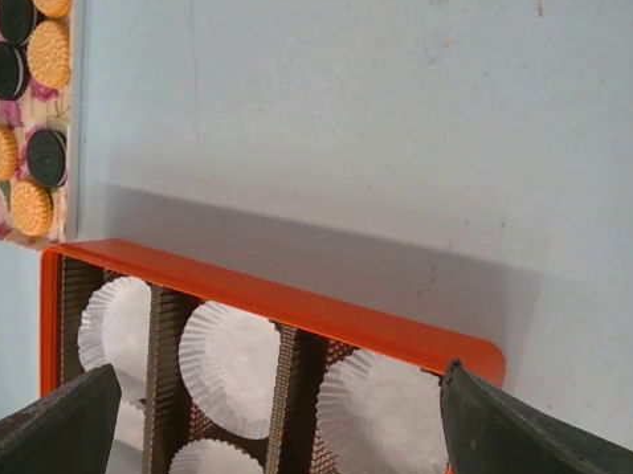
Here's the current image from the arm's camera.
**Question:** If one sentence says the orange cookie located at (47, 50) is not left of centre and another says the orange cookie located at (47, 50) is not right of centre, which sentence is correct, the first or the second?
**Answer:** the second

**Question:** In an image editor, if I drag the orange cookie located at (47, 50) horizontally until it overlaps the gripper, which direction, right or left, do I drag?
**Answer:** right

